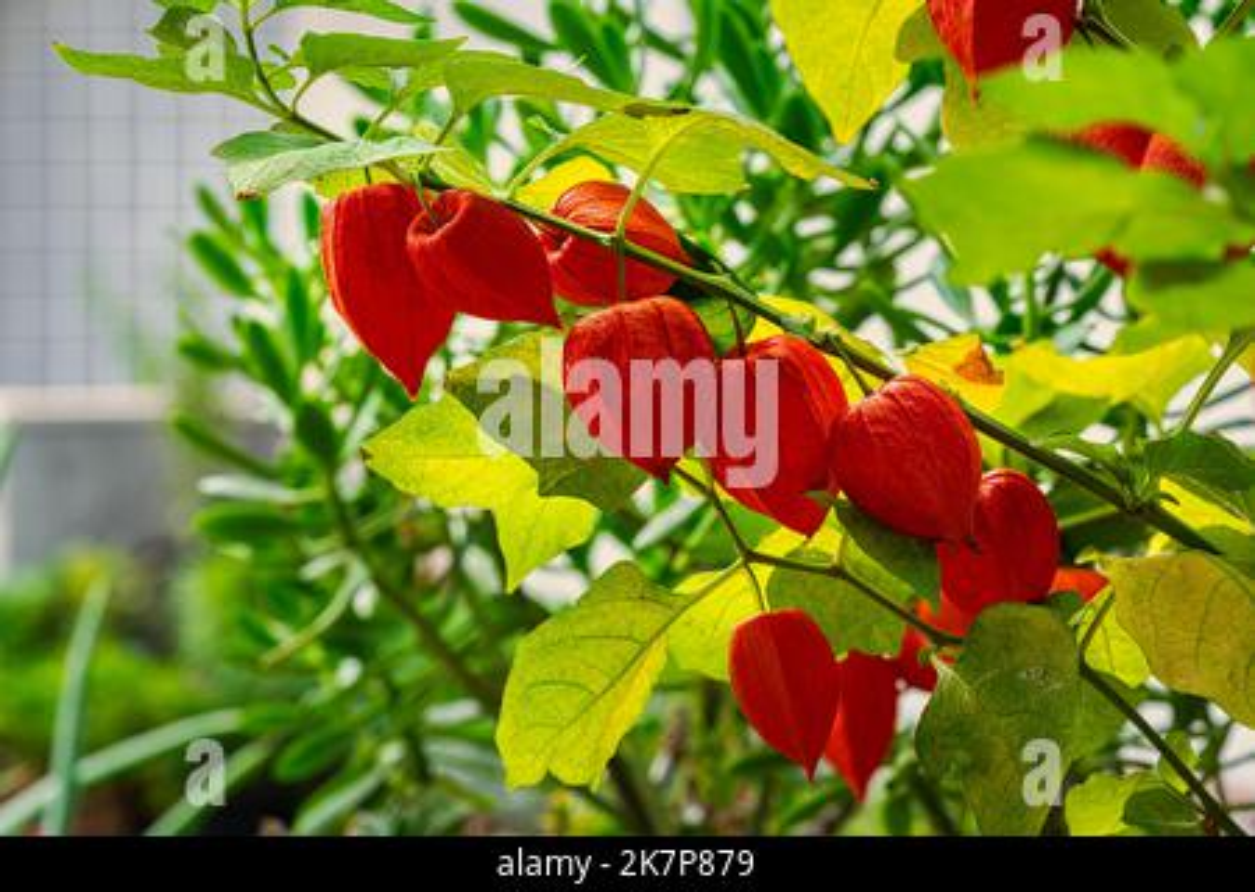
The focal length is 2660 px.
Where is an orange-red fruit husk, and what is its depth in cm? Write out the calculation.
Location: (383, 280)
Opposite edges: (352, 190), (416, 391)
Size in the image = √((416 − 352)² + (391 − 190)²) = 211 px
True size ≈ 5.2 cm
Depth = focal length × true size ÷ size in the image = 2660 × 5.2 ÷ 211 = 65.6 cm
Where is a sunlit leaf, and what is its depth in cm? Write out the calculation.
Location: (478, 480)
Opposite edges: (389, 427), (575, 544)
Size in the image = √((575 − 389)² + (544 − 427)²) = 220 px
True size ≈ 6.0 cm
Depth = focal length × true size ÷ size in the image = 2660 × 6.0 ÷ 220 = 72.5 cm
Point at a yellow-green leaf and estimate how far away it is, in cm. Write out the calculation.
Location: (695, 149)
Opposite edges: (550, 149), (868, 182)
Size in the image = √((868 − 550)² + (182 − 149)²) = 320 px
True size ≈ 8.3 cm
Depth = focal length × true size ÷ size in the image = 2660 × 8.3 ÷ 320 = 69.0 cm
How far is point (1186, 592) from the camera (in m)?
0.686
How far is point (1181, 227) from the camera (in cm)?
47.8
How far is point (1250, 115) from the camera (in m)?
0.474
